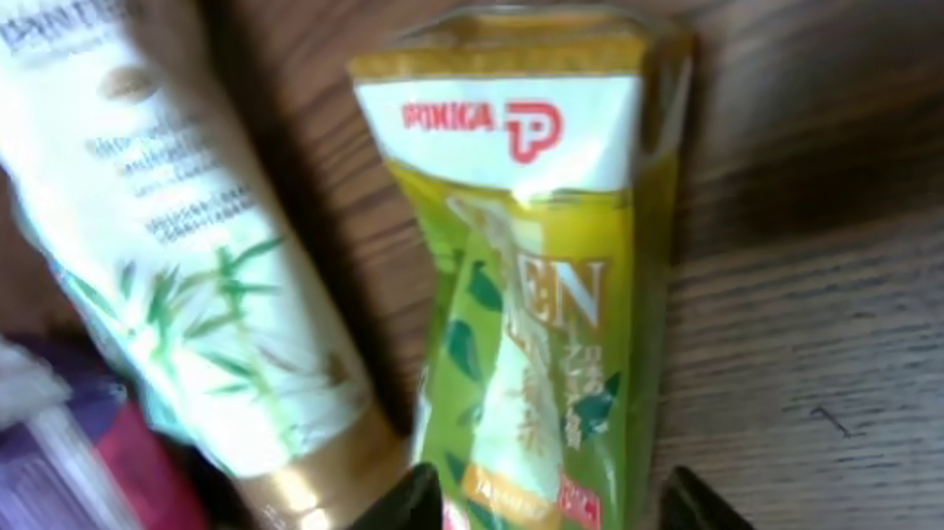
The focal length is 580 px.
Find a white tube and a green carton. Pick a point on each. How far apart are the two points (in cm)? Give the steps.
White tube: at (181, 270), depth ≈ 14.6 cm
Green carton: at (538, 306), depth ≈ 10.2 cm
Gap in the image plane ≈ 9.2 cm
Depth gap = 14.6 - 10.2 = 4.4 cm
Distance = sqrt(gap in the image plane^2 + depth gap^2) = sqrt(9.2^2 + 4.4^2) = 10.2 cm
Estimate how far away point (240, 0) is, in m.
0.162
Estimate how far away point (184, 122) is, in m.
0.142
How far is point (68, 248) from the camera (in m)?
0.140
